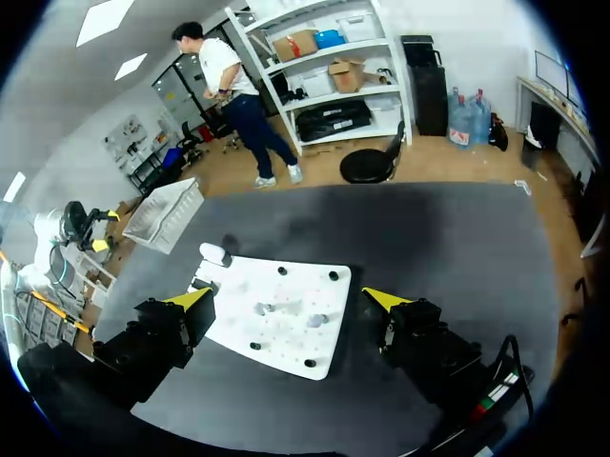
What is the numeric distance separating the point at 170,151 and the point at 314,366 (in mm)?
4330

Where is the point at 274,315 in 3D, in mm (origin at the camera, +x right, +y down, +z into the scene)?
(-27, 131, 262)

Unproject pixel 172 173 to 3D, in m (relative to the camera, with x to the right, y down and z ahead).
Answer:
(-1.702, -0.677, 2.395)

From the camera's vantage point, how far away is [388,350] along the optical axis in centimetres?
6.6

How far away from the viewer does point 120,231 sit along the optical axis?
1784mm

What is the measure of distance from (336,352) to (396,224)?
0.210 meters

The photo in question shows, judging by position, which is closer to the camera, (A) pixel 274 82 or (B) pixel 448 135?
(B) pixel 448 135

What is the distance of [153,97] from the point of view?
10.551 feet

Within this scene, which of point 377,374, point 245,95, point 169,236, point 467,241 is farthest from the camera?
point 245,95

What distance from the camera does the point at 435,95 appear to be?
3.925 feet

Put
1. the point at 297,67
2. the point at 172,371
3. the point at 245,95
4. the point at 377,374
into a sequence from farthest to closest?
the point at 297,67 > the point at 245,95 > the point at 172,371 > the point at 377,374

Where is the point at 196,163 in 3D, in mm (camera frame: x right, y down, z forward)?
(-1910, -1160, 3530)

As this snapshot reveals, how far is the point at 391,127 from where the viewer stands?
1566mm

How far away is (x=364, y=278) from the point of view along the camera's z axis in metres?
0.258

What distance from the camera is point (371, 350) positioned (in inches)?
7.50

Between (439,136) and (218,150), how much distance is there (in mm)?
3480

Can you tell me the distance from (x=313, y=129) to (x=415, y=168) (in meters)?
1.049

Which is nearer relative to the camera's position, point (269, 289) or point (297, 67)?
point (269, 289)

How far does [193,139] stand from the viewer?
3.483 meters

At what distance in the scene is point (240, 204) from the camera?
496 millimetres

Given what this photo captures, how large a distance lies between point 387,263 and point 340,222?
0.365 feet

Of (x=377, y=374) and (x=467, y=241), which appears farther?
(x=467, y=241)

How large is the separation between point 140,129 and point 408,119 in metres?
4.770
